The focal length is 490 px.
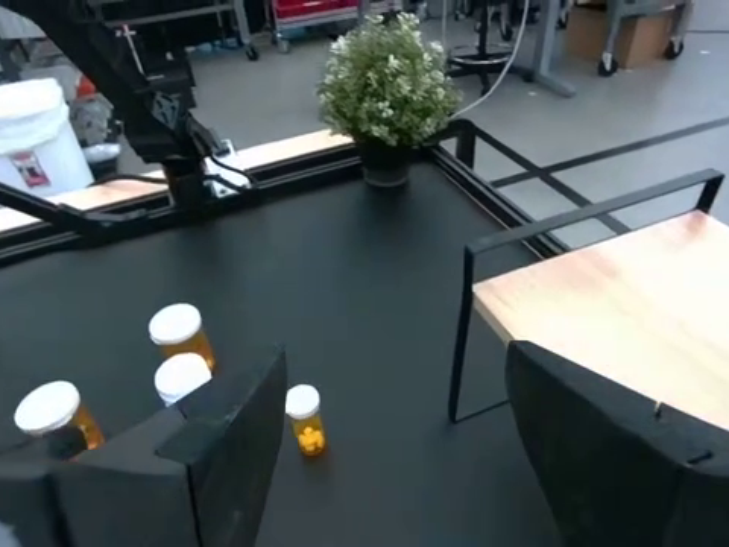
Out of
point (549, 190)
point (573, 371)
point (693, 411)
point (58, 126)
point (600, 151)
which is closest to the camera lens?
point (573, 371)

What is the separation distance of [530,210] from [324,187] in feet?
5.282

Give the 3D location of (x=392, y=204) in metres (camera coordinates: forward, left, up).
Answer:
(0.676, -0.038, 0.094)

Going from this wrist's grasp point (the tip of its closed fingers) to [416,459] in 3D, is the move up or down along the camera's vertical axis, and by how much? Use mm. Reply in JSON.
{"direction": "down", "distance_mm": 128}

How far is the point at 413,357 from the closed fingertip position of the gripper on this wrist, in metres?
0.367

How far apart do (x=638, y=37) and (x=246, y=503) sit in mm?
3950

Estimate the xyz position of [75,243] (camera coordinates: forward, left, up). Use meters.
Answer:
(0.642, 0.388, 0.040)

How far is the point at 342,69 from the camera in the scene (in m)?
0.591

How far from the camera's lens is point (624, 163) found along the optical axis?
7.817ft

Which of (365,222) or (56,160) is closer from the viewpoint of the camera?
(365,222)

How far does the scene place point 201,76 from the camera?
3.850 meters

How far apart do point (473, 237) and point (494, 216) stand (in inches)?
2.16

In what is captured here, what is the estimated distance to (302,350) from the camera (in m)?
0.484

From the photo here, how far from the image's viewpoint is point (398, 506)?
36.1cm

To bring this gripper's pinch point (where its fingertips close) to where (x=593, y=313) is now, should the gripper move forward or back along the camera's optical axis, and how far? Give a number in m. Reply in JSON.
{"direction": "forward", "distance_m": 0.186}

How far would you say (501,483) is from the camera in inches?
14.56

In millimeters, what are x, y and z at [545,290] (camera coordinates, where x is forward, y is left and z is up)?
(313, -114, -11)

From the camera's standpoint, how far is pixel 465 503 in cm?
36.0

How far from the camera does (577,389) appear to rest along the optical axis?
0.079 m

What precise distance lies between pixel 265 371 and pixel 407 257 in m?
0.506

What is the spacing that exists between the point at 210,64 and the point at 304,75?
969 millimetres

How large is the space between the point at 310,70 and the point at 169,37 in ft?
4.316

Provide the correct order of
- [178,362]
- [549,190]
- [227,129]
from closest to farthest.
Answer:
1. [178,362]
2. [549,190]
3. [227,129]

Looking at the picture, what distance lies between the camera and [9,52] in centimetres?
219.8

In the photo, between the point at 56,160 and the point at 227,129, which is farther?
the point at 227,129

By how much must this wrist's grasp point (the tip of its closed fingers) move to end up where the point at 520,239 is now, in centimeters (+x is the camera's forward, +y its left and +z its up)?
(19.8, -8.9, 4.0)

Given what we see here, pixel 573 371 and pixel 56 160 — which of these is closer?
pixel 573 371
